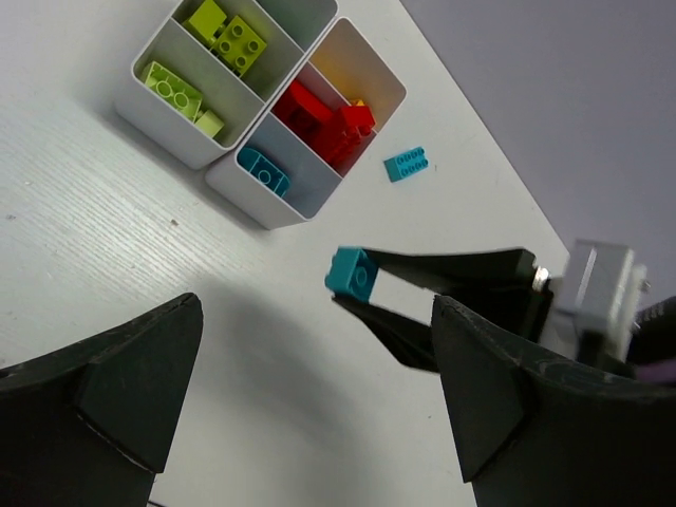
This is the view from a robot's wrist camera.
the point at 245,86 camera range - 33.5 centimetres
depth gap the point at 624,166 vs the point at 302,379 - 23.6 centimetres
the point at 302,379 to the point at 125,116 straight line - 30.9 centimetres
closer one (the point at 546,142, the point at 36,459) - The point at 36,459
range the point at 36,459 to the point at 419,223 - 56.3 centimetres
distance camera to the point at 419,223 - 59.6 centimetres
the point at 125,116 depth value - 35.7 centimetres
